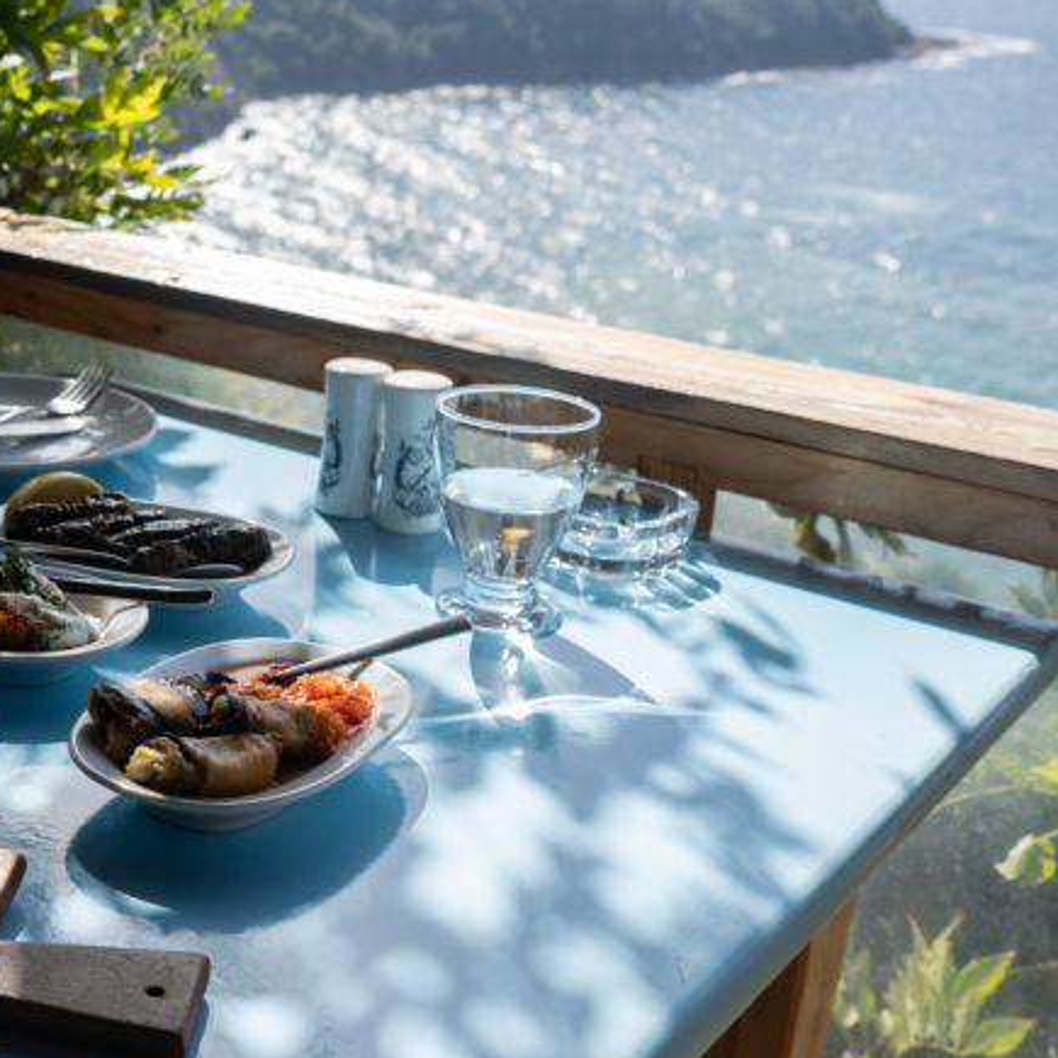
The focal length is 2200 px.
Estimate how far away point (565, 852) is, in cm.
99.7
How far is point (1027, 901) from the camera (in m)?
1.55
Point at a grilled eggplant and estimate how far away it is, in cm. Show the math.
Position in the image: (142, 533)
Edge pixels: (6, 516), (271, 550)
Size in pixels = sqrt((271 - 6)^2 + (550 - 516)^2) = 267 px
True size: about 15.8 cm
Depth = focal length * true size / size in pixels = 2200 * 15.8 / 267 = 130.2 cm
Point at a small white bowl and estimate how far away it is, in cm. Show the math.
Position in the image: (261, 798)
Edge pixels: (91, 779), (412, 699)
Size in pixels = sqrt((412 - 91)^2 + (779 - 699)^2) = 331 px
True size: about 15.3 cm
Depth = focal length * true size / size in pixels = 2200 * 15.3 / 331 = 101.7 cm
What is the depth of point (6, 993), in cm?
85.6
